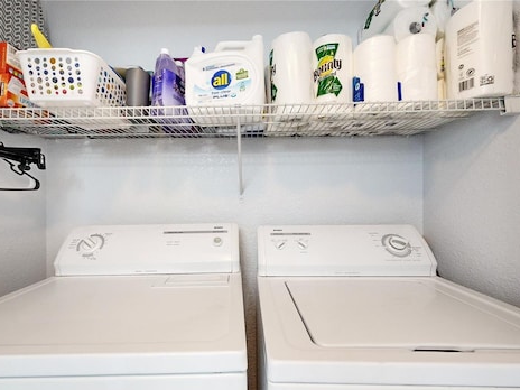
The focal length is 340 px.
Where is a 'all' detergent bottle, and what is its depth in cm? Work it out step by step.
Pixel: (226, 83)
Edge pixels: (195, 122), (261, 36)
Size in the image = sqrt((261 - 195)^2 + (122 - 36)^2) = 108 px
True size ≈ 33.2 cm
Distance = focal length * true size / size in the image = 340 * 33.2 / 108 = 104.5 cm
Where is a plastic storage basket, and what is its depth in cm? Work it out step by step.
Pixel: (70, 79)
Edge pixels: (21, 67), (124, 91)
Size in the image = sqrt((124 - 21)^2 + (91 - 67)^2) = 106 px
True size ≈ 30.3 cm
Distance = focal length * true size / size in the image = 340 * 30.3 / 106 = 97.2 cm
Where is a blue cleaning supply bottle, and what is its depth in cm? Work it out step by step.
Pixel: (168, 91)
Edge pixels: (163, 48), (173, 131)
Size in the image = sqrt((173 - 163)^2 + (131 - 48)^2) = 84 px
True size ≈ 26.9 cm
Distance = focal length * true size / size in the image = 340 * 26.9 / 84 = 108.9 cm
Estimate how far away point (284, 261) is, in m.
1.212
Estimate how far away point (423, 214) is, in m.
1.452
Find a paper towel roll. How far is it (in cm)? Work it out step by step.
Pixel: (291, 70)
Edge pixels: (284, 111), (293, 33)
Size in the image = sqrt((293 - 284)^2 + (111 - 33)^2) = 79 px
True size ≈ 24.5 cm
Distance = focal length * true size / size in the image = 340 * 24.5 / 79 = 105.4 cm
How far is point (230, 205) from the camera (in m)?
1.467
